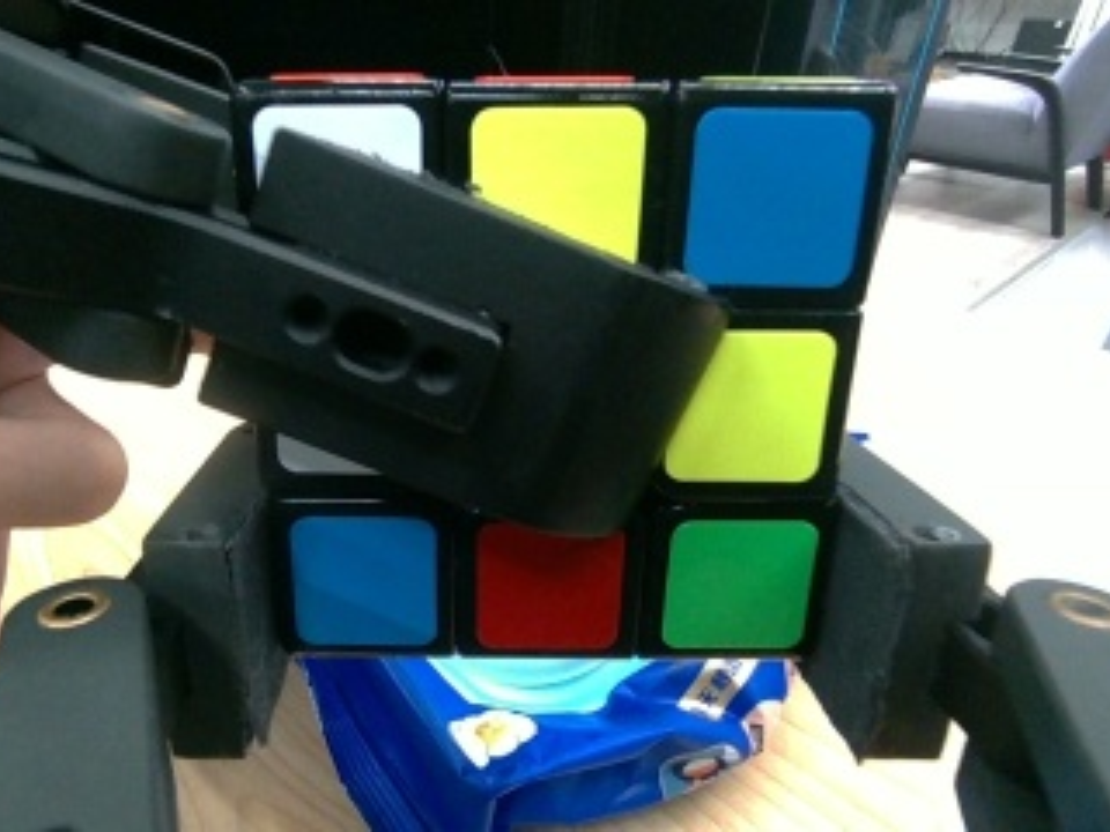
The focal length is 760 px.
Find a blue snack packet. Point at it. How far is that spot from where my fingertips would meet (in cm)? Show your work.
Where the fingertips would meet: pixel (525, 460), depth ≈ 11.2 cm
Blue snack packet: pixel (480, 743), depth ≈ 15.8 cm
Ahead = object depth - fingertip depth = 15.8 - 11.2 = 4.6 cm
Right of the fingertips ≈ -0.6 cm
Down from the fingertips ≈ 6.2 cm
Straight-line distance = sqrt(ahead^2 + right^2 + down^2) = sqrt(4.6^2 + (-0.6)^2 + 6.2^2) = 7.7 cm
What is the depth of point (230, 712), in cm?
7.3
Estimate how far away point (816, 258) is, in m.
0.070
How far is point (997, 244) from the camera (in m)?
2.579
